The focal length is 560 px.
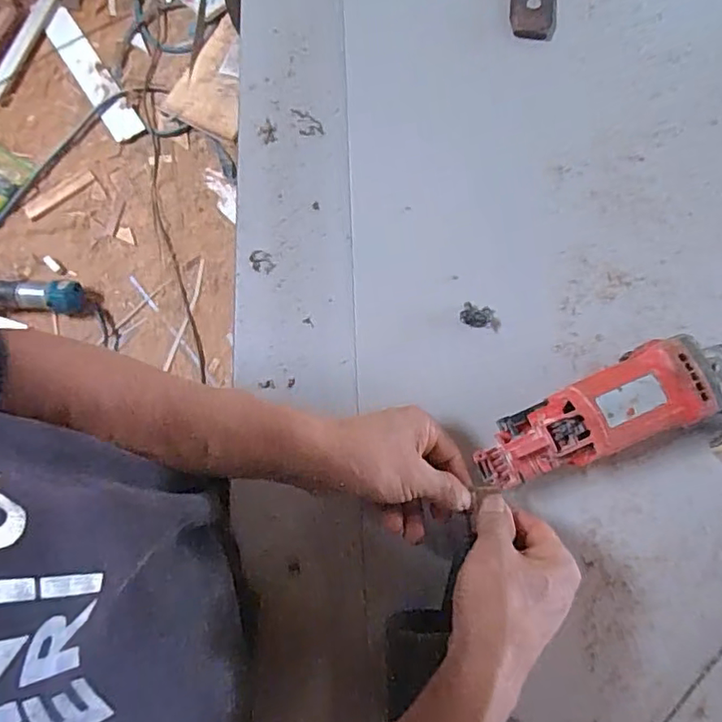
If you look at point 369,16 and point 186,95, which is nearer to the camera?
point 369,16

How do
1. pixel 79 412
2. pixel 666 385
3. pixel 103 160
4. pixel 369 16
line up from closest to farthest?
1. pixel 79 412
2. pixel 666 385
3. pixel 369 16
4. pixel 103 160

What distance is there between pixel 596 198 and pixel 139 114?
137.2 cm

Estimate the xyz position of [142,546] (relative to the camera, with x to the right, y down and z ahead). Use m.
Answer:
(-0.116, 0.100, 0.313)

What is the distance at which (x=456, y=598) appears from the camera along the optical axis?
356 mm

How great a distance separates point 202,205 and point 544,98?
113.2cm

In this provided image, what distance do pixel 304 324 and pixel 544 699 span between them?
359 millimetres

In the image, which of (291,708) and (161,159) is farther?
(161,159)

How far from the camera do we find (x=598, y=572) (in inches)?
17.01

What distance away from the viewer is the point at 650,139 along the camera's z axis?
503 mm

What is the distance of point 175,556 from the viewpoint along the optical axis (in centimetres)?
33.8

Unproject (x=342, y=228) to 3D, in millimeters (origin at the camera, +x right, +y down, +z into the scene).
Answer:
(-17, -127, 534)

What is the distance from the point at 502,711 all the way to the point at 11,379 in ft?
1.120

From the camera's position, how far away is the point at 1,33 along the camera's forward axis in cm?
155.1

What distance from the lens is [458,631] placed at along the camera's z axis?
0.343 metres

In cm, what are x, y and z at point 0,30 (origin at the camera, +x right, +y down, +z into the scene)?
(-95.8, -88.5, 154.6)

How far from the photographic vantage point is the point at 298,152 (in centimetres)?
56.1

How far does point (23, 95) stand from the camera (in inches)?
59.75

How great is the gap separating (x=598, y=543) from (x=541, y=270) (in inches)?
9.21

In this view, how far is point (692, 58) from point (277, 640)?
65.6 cm

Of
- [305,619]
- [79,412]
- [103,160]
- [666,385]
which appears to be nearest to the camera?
[79,412]

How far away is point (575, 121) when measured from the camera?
51.1cm

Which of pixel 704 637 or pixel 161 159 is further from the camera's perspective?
pixel 161 159
